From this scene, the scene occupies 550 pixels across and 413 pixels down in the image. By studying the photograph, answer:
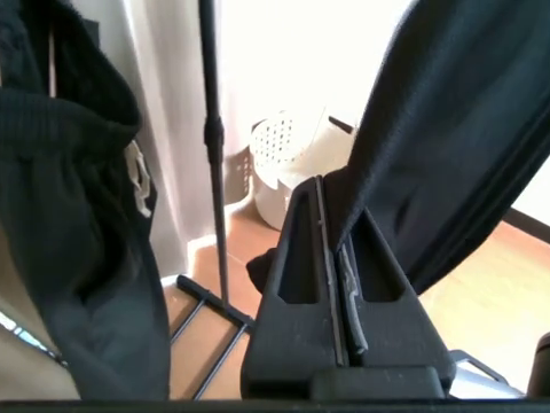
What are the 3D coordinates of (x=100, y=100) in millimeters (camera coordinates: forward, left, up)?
(391, 178, 109)

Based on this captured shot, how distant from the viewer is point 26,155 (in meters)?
0.211

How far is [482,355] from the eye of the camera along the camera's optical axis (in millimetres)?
1223

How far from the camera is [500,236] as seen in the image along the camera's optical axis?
1.522 meters

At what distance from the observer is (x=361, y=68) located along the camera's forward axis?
1.484 metres

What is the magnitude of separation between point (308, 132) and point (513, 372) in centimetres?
112.8

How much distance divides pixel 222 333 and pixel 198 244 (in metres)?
0.330

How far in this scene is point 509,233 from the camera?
153.0 centimetres

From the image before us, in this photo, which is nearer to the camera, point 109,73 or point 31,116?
point 31,116

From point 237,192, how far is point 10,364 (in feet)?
2.761

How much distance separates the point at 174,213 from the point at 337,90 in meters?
0.920

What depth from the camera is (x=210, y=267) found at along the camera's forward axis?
135.5 cm

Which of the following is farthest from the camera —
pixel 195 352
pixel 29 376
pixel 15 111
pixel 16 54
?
pixel 195 352

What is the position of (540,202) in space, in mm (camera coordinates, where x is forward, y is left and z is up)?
(1422, -1066, 16)

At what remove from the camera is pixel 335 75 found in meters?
1.490

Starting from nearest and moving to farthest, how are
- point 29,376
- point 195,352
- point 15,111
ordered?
point 15,111
point 29,376
point 195,352

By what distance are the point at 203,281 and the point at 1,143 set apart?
3.813 feet

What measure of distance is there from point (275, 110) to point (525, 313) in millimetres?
1185

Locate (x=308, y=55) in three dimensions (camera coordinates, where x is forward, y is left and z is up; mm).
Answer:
(1217, -113, 495)

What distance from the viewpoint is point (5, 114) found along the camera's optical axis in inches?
7.98

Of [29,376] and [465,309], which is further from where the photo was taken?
[465,309]

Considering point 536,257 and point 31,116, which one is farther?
point 536,257

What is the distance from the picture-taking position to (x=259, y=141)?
1.374 meters
